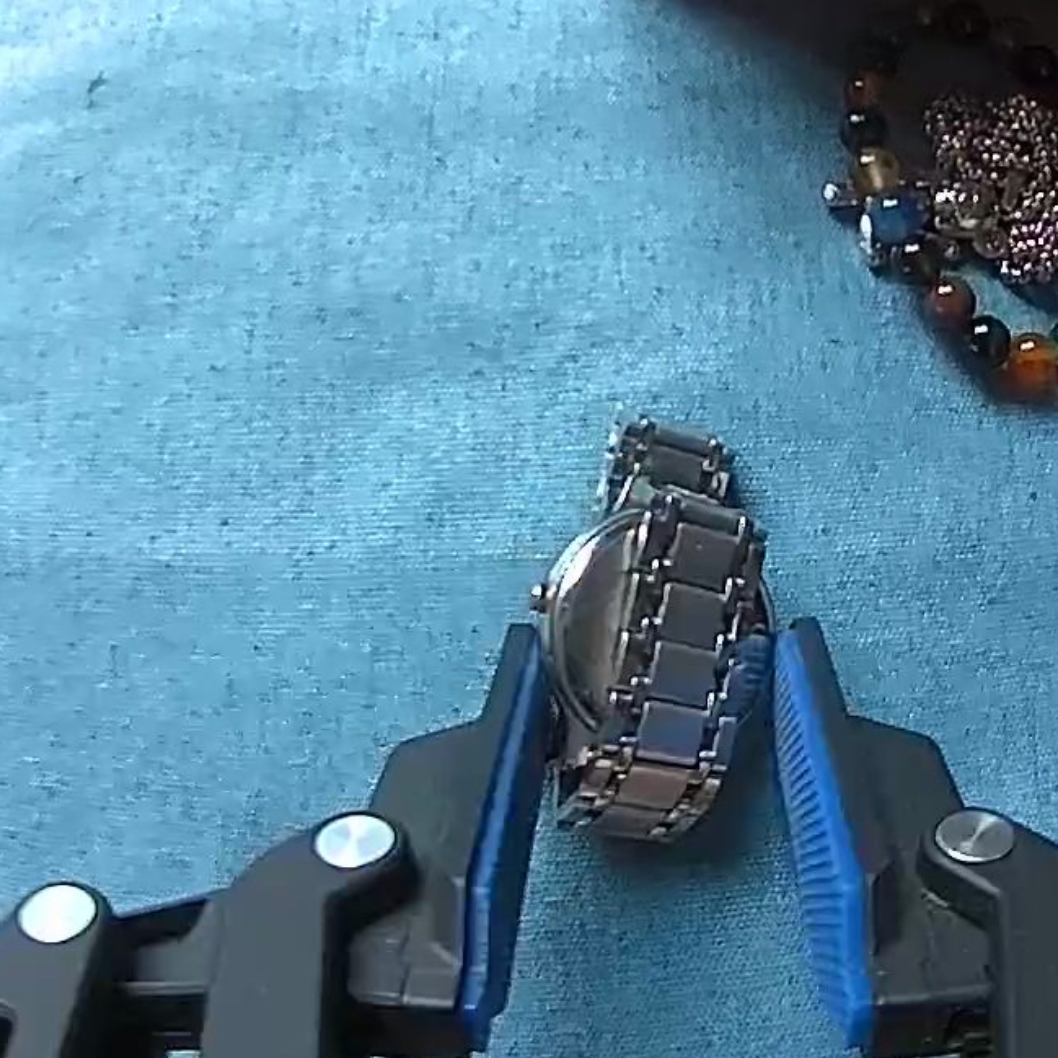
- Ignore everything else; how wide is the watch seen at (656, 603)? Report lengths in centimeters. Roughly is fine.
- 3 centimeters.
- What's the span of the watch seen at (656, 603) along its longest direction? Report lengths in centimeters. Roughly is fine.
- 5 centimeters.
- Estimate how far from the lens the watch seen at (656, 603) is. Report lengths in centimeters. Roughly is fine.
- 12 centimeters.
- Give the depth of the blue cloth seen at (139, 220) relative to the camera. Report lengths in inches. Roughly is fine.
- 6 inches.
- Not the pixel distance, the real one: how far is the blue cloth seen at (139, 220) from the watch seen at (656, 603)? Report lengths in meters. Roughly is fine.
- 0.10 meters.
